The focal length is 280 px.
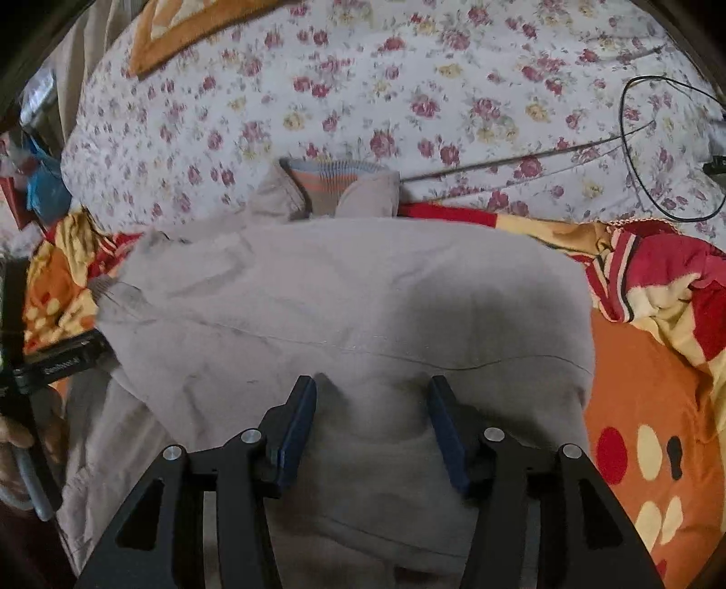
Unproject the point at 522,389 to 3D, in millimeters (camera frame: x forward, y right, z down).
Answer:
(101, 65, 34)

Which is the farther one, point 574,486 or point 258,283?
point 258,283

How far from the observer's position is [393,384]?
11.6cm

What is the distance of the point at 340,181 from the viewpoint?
251 mm

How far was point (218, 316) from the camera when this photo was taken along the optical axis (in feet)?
0.518

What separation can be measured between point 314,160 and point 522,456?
301mm

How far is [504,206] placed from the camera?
25.0cm

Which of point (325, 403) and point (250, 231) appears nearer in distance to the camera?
point (325, 403)

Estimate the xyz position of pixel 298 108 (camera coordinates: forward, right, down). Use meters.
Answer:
(0.244, -0.078, -0.226)

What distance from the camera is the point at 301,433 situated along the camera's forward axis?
0.087 metres

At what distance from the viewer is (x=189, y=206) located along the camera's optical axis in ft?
1.056

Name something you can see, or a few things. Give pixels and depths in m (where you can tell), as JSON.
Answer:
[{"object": "rose-print sheet", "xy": [409, 91], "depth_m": 0.219}, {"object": "thin black cable", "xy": [623, 136]}, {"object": "fuzzy orange cartoon blanket", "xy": [645, 408]}]

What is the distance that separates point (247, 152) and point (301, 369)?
0.934ft

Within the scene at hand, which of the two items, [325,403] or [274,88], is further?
[274,88]

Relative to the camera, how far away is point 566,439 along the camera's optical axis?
81 mm

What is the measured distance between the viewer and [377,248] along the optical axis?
16.4 centimetres

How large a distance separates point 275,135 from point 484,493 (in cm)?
34.9

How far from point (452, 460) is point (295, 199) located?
0.840ft
